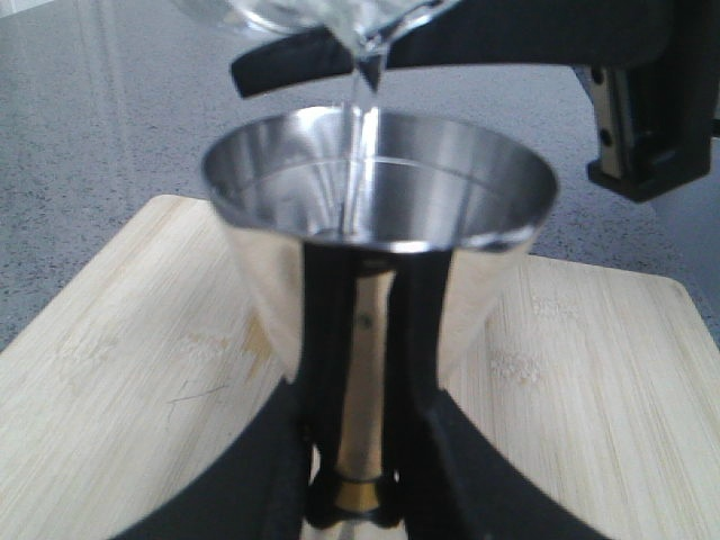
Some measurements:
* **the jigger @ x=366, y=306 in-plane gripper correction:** right by 0 mm, up by 46 mm
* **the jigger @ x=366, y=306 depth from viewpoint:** 58 mm
